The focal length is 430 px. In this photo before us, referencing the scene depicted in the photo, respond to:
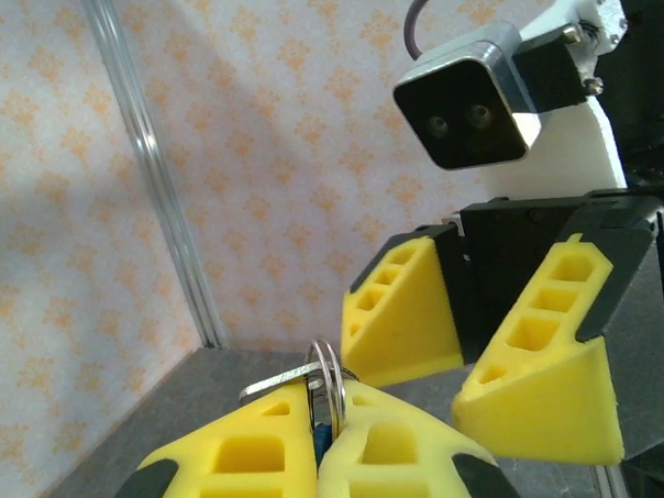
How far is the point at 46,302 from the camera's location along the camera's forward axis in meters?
0.657

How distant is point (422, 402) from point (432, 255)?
0.544 meters

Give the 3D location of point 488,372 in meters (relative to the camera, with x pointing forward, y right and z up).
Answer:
(0.109, 0.039, -0.031)

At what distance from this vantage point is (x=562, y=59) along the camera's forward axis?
13.0 cm

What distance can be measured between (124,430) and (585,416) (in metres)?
0.789

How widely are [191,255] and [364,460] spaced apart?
2.943ft

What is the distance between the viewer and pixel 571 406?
0.100 m

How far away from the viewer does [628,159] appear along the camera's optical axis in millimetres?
191

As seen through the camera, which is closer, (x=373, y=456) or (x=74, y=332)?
(x=373, y=456)

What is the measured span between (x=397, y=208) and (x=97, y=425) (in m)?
0.631

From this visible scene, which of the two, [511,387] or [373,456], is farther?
[511,387]

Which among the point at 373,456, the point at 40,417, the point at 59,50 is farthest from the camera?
the point at 59,50

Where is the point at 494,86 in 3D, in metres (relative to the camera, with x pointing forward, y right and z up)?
(0.136, 0.051, 0.051)

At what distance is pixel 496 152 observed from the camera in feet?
0.501

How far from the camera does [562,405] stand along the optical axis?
0.329 ft

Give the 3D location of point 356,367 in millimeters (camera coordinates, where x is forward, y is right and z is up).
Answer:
(146, 8, -40)

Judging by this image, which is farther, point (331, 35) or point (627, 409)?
point (331, 35)

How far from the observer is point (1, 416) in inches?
23.18

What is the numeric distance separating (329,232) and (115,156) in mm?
420

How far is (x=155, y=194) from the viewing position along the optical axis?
0.862 metres

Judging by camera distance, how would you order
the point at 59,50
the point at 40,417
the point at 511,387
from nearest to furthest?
1. the point at 511,387
2. the point at 40,417
3. the point at 59,50

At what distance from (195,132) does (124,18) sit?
23.2 centimetres

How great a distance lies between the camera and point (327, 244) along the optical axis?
2.658 feet
